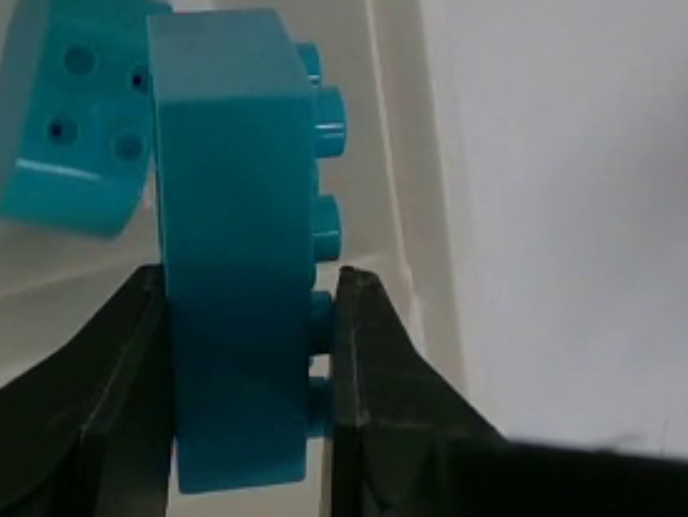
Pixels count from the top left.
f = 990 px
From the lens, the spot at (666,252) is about 39.5 centimetres away.
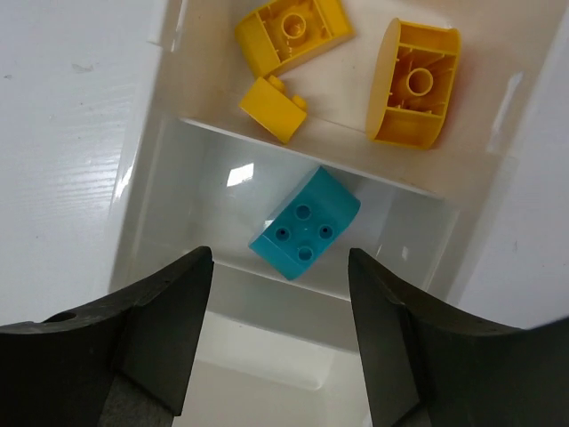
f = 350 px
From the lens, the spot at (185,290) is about 11.2 centimetres away.
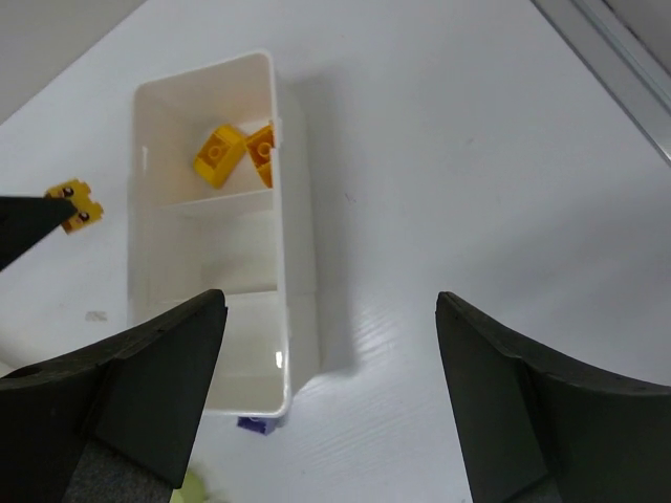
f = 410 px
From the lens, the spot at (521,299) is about 34.1 centimetres away.
